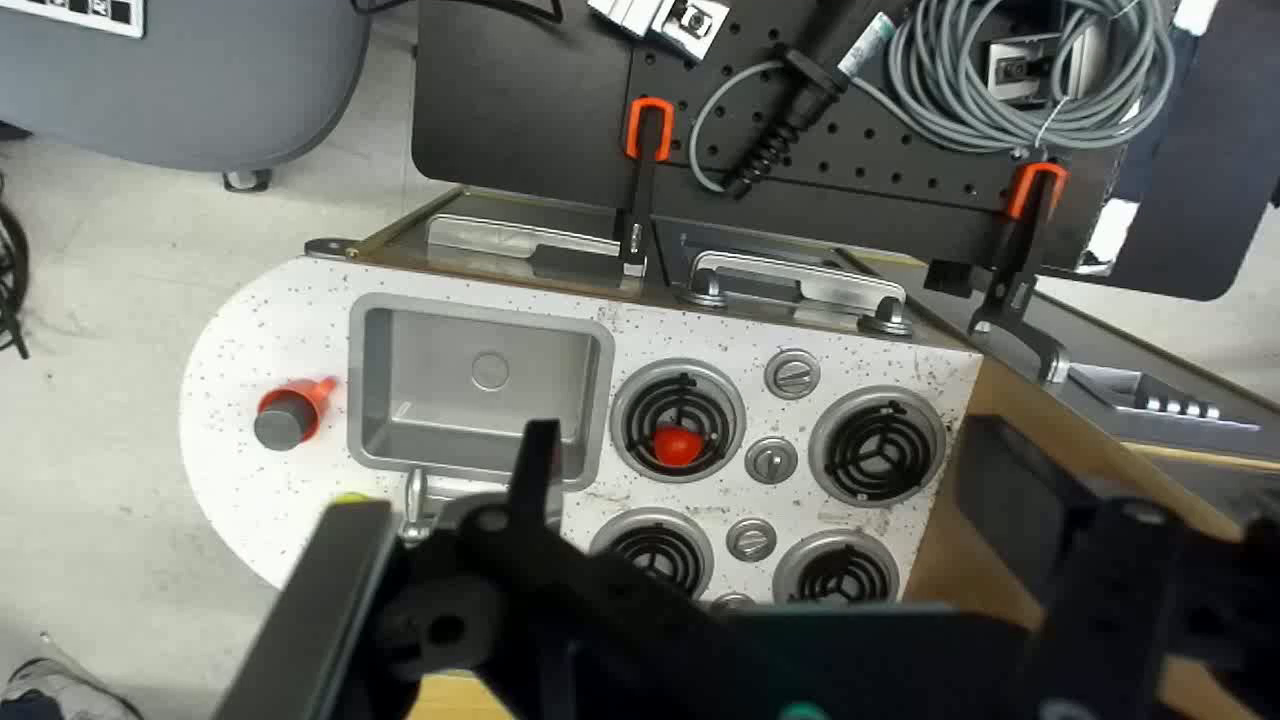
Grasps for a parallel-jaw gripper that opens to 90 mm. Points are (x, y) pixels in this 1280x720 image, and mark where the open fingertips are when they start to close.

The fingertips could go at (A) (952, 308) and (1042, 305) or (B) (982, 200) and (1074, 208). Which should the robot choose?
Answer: B

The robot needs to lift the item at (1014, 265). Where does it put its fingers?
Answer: [[985, 233], [1054, 234]]

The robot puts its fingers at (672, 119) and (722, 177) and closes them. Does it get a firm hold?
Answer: No

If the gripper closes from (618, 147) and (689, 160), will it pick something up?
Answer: Yes

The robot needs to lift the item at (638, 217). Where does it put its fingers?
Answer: [[617, 175], [669, 180]]

